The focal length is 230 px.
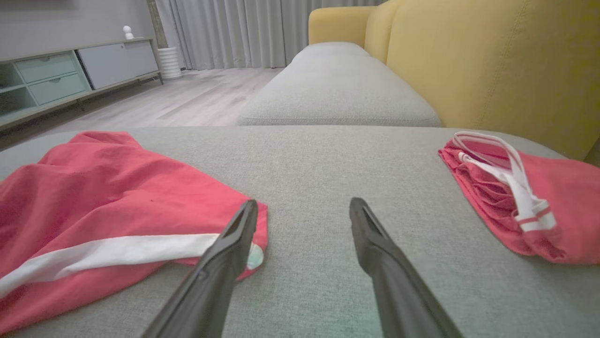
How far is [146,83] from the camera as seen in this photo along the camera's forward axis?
2901mm

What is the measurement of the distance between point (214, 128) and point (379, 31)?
5.424 ft

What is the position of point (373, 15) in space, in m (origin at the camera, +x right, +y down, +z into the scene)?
(0.625, -1.463, 1.919)

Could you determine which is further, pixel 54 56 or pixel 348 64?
pixel 54 56

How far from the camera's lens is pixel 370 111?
1.890ft

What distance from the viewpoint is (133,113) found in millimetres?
1853

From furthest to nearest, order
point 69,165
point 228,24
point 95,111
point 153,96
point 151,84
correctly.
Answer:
point 228,24 → point 151,84 → point 153,96 → point 95,111 → point 69,165

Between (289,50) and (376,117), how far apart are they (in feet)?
10.951

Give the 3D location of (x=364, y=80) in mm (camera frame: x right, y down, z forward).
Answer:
(215, -354, 761)

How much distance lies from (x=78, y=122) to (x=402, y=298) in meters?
2.495

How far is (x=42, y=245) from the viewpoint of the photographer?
17.9 centimetres

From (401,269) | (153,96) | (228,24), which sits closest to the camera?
(401,269)

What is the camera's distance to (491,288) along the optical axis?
0.520 ft

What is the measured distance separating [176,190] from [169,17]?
4128 mm

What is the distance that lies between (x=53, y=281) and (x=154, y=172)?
121mm

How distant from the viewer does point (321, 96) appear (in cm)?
64.2

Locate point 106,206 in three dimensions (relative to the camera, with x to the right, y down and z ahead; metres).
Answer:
(-0.157, 0.015, 0.183)

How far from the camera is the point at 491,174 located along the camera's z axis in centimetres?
22.7

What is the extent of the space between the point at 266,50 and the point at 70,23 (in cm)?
220.0

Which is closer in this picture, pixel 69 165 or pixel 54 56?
pixel 69 165

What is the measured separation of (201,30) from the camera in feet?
10.858

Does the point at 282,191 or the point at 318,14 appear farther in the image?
the point at 318,14

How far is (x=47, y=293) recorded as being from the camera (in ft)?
0.526
